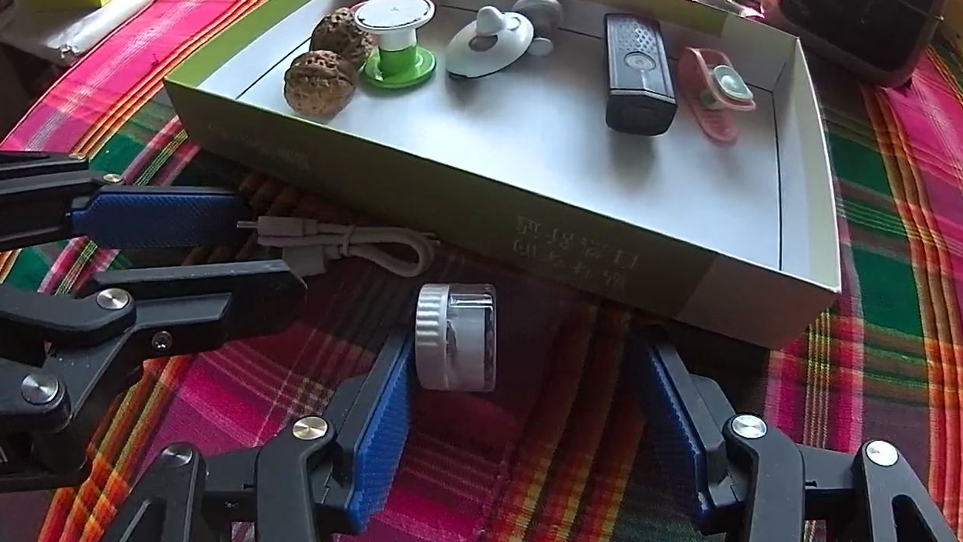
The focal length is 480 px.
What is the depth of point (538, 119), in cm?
18.5
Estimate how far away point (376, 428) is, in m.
0.078
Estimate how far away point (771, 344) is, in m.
0.125
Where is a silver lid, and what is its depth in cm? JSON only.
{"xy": [455, 337], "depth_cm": 10.4}
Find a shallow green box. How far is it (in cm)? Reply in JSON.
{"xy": [528, 229], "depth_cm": 12.4}
